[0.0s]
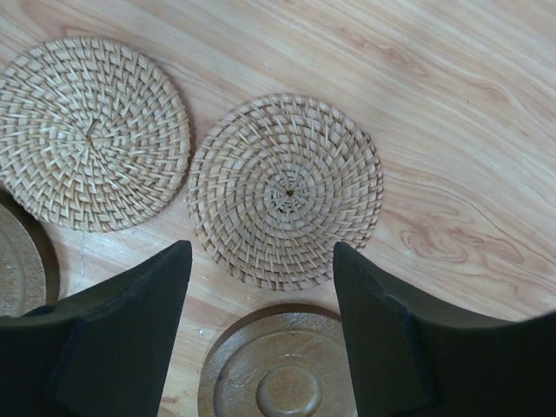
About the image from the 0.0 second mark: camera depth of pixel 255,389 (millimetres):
198
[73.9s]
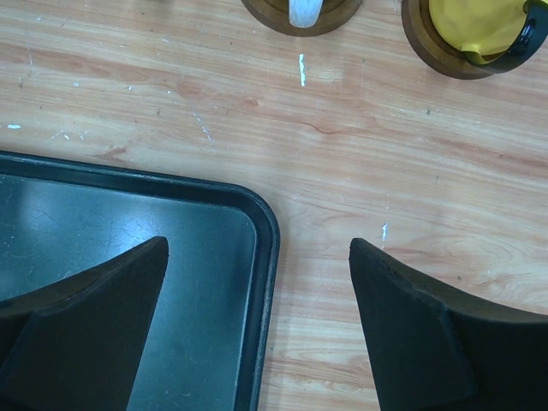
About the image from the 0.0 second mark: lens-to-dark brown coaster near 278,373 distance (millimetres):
199
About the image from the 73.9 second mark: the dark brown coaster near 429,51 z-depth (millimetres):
260
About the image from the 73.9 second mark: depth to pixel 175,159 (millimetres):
250
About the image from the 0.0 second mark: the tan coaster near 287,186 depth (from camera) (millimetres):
183
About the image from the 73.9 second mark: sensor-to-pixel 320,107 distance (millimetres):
261
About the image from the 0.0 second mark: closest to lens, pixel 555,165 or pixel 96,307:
pixel 96,307
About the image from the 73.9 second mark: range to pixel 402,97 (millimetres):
266
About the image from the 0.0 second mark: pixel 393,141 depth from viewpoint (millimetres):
188
